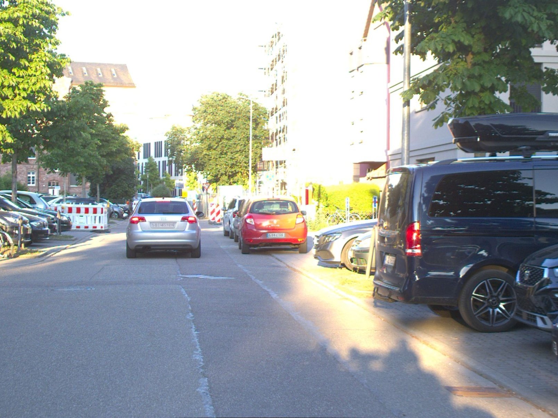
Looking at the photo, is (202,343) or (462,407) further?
(202,343)

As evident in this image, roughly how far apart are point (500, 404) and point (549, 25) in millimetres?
9535

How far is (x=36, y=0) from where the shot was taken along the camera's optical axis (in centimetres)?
2887

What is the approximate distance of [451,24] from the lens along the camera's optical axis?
18.7 meters

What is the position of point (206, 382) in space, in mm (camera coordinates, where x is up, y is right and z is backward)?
(-1414, -590, -9791)

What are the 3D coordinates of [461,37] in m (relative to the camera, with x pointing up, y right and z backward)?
(2.59, 2.75, -18.10)

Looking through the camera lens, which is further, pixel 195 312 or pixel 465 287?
pixel 195 312

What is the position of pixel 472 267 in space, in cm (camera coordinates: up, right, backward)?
(-63, 209, -1300)

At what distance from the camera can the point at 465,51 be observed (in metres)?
18.1

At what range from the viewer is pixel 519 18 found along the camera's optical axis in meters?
17.3

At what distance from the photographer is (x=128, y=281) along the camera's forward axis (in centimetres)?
2095

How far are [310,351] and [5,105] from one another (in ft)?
55.7

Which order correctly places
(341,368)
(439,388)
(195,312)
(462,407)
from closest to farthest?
(462,407) → (439,388) → (341,368) → (195,312)

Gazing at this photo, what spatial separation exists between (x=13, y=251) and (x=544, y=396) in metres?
20.9

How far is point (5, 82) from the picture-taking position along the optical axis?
28.4m

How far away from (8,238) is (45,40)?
5.48 meters

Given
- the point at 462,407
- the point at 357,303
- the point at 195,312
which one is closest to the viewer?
the point at 462,407

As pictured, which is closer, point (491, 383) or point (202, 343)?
point (491, 383)

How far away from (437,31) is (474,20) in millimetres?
2351

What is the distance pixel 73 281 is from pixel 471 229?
10.1 meters

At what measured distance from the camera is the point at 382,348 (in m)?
12.5

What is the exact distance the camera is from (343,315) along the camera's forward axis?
15907 mm

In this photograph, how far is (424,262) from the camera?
13009 mm
